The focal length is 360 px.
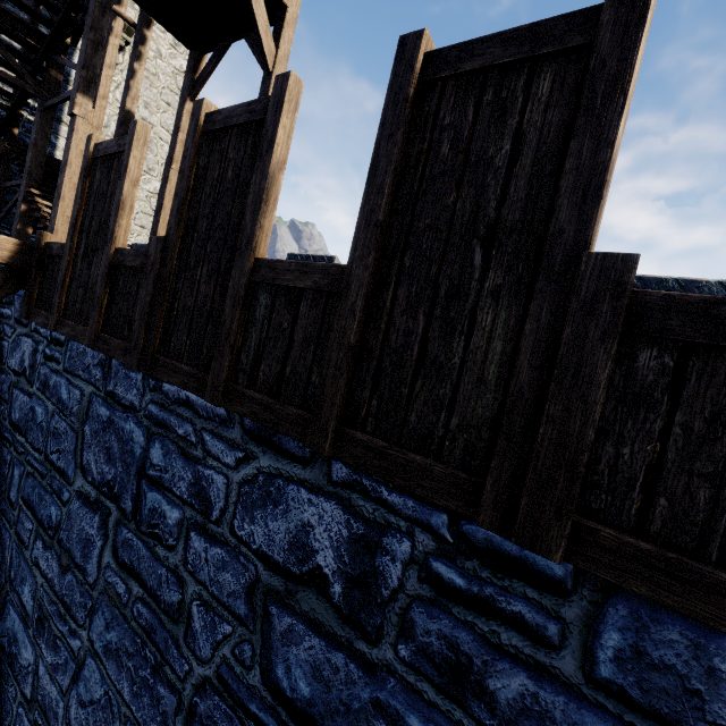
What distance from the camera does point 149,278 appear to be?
2965 mm

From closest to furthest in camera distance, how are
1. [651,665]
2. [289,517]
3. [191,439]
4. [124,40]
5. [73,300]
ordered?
1. [651,665]
2. [289,517]
3. [191,439]
4. [73,300]
5. [124,40]

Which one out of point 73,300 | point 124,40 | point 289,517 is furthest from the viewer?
point 124,40

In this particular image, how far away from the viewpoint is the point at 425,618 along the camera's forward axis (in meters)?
1.62

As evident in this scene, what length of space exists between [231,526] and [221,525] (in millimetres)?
102

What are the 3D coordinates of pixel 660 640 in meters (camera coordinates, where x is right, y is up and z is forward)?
(0.99, -0.92, 1.20)

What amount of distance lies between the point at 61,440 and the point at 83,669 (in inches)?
83.0

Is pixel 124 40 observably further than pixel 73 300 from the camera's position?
Yes

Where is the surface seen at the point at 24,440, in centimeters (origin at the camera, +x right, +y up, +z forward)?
(-411, -94, 441)

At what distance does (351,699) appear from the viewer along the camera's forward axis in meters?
1.78

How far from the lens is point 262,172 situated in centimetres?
237

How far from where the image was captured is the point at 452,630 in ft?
5.11

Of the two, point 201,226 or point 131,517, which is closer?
point 201,226

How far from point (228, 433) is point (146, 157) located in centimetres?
1641

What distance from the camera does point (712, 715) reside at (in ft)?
3.68

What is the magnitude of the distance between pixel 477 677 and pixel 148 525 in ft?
8.34

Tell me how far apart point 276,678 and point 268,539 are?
734 mm

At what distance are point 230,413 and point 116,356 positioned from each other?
1590mm

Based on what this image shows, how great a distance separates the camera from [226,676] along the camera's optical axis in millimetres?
2240

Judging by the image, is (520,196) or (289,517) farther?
(289,517)

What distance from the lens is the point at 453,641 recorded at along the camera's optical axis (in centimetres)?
155

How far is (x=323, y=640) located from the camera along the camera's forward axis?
1894 mm

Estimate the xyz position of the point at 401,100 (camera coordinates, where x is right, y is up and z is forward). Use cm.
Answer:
(19, 134, 185)
